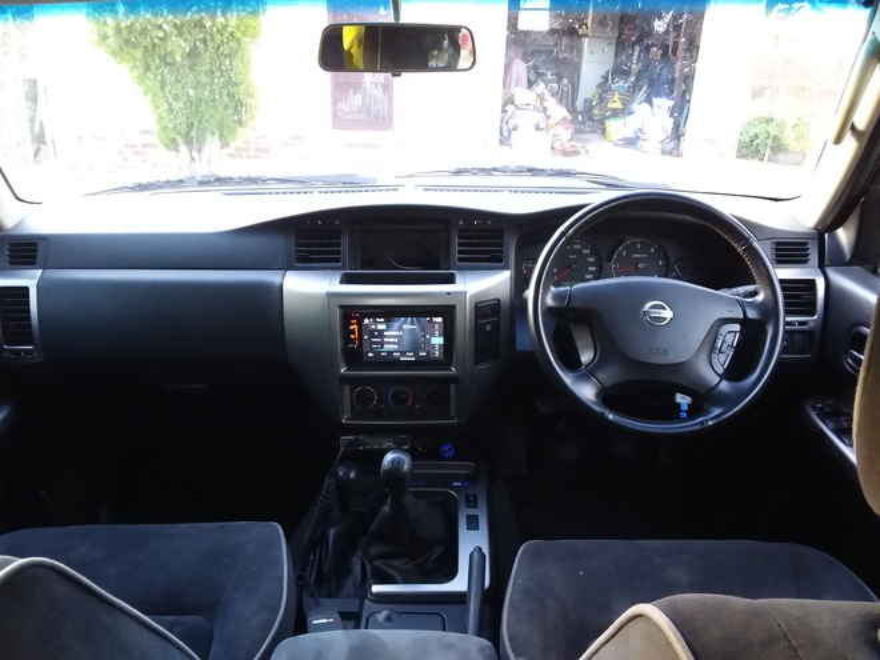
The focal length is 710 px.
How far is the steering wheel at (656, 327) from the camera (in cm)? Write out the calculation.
Edge pixels: (527, 312), (785, 312)
Actual size ≈ 40.7 cm
Size in the image = 785 − 527 = 258 px
Depth = focal length × actual size / size in the image = 710 × 40.7 / 258 = 112.0 cm
